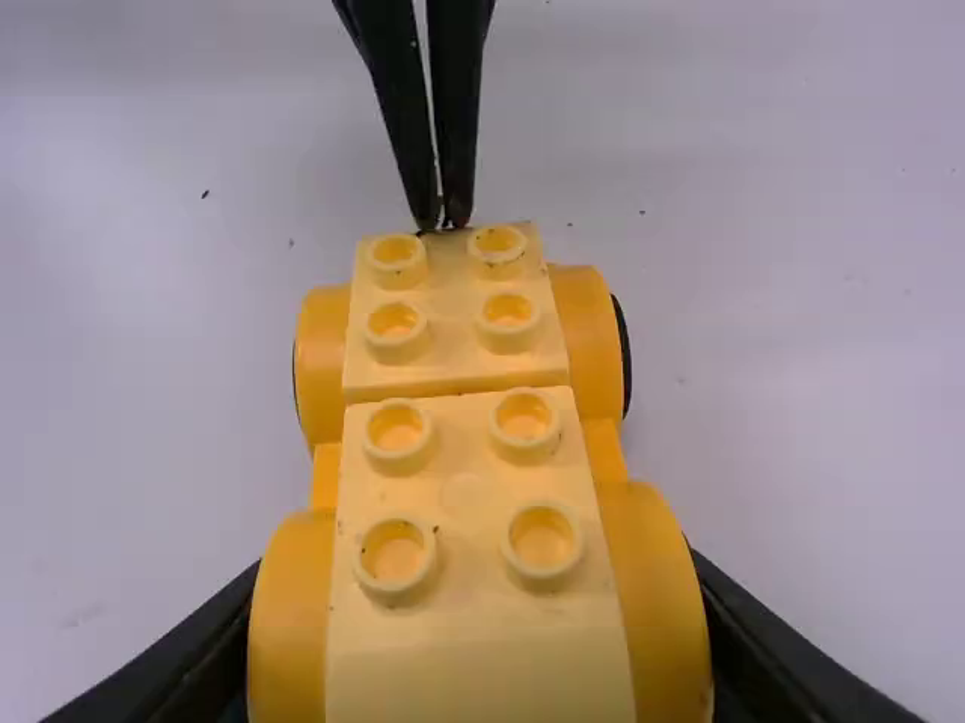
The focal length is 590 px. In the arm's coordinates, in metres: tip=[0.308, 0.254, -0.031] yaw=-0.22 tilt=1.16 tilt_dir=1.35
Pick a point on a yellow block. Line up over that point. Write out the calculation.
Yellow block: at (474, 610)
Spot straight below the gripper: (488, 585)
Error right in the picture: about -0.002 m
Error up in the picture: about -0.012 m
Picture right, in the arm's axes = (cos(yaw), sin(yaw)) = (cos(-0.22), sin(-0.22)) = (0.976, -0.218)
Picture up, in the arm's axes = (-sin(yaw), cos(yaw)) = (0.218, 0.976)
Move = error right * picture right + error up * picture up = -0.002 * (0.976, -0.218) + (-0.012) * (0.218, 0.976) = (-0.005, -0.011) m
Target = tip + move = (0.308, 0.254) + (-0.005, -0.011) = (0.303, 0.243) m
Distance to move = sqrt((-0.005)^2 + (-0.011)^2) = 0.012 m
Lined up already (within 0.02 m)? 0.012 < 0.02, so yes
